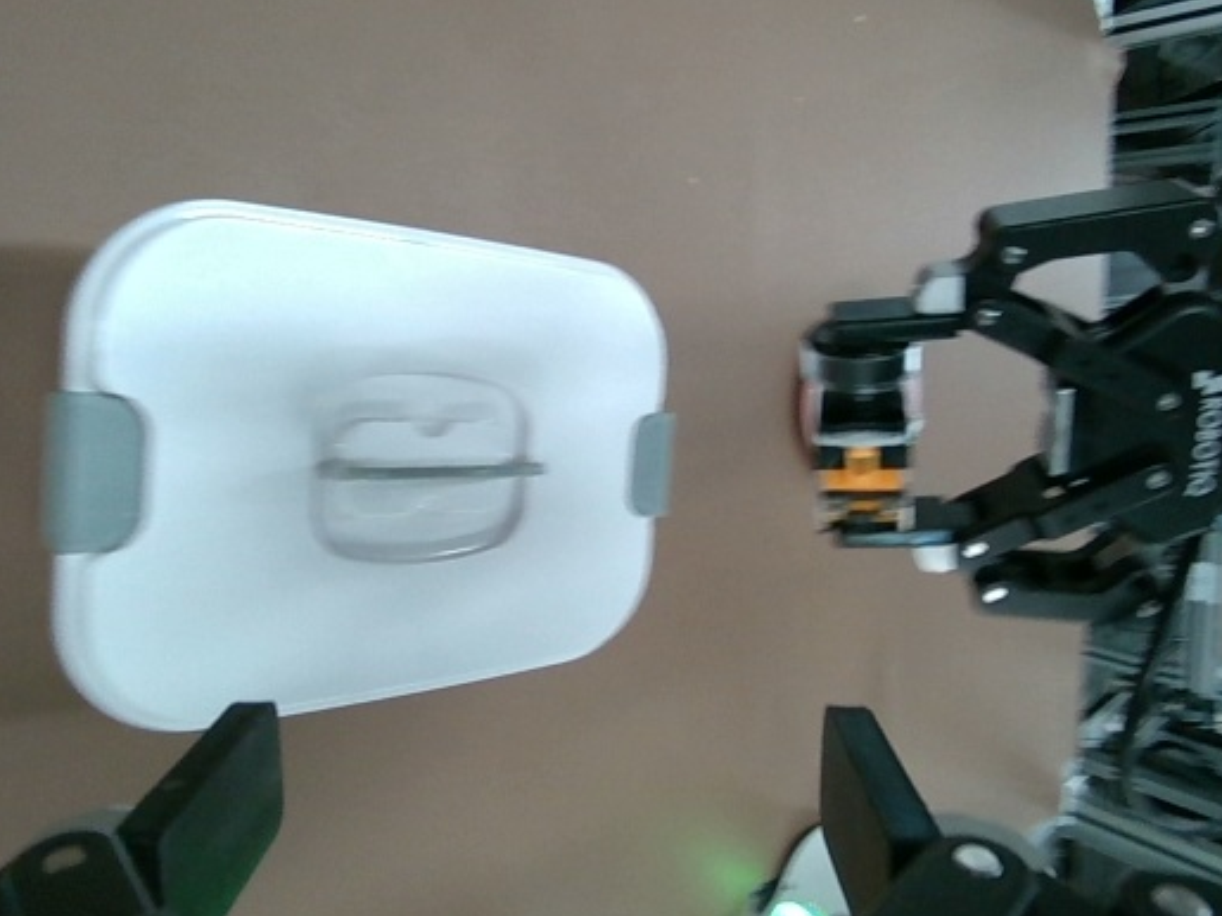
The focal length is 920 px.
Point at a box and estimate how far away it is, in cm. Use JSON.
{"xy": [219, 589], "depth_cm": 41.0}
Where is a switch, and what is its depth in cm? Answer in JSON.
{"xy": [867, 471], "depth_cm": 33.3}
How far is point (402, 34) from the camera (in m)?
0.61
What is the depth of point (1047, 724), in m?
1.35
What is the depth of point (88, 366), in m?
0.37
